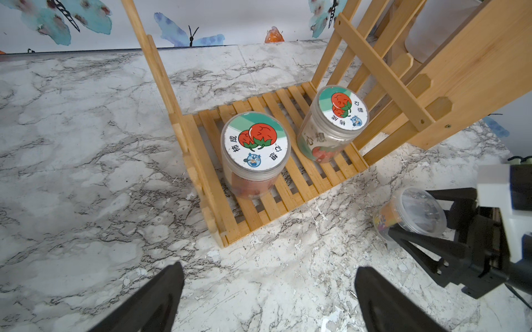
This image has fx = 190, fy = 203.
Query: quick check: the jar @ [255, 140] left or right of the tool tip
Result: left
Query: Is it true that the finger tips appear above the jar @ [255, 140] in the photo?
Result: no
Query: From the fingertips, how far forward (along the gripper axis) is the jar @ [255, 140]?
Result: about 0.147 m
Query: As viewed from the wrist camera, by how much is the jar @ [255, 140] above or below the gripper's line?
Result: up: 0.018 m
